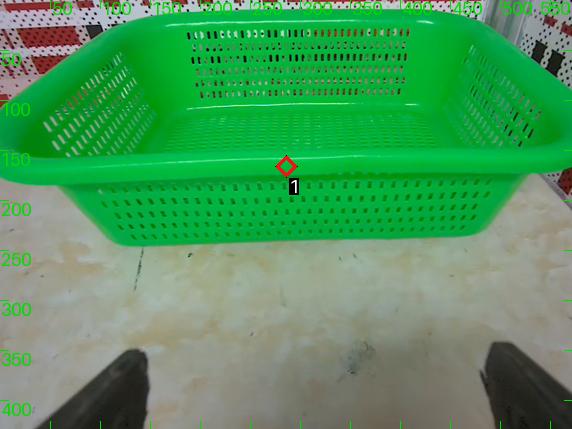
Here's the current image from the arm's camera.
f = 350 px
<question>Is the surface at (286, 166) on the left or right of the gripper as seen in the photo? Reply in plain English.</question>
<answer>With respect to the fingers, the surface at (286, 166) is located on the left.</answer>
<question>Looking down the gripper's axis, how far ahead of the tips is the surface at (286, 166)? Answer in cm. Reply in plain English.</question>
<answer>Along where the gripper points, the separation between its tips and the surface at (286, 166) is 11.2 cm.</answer>
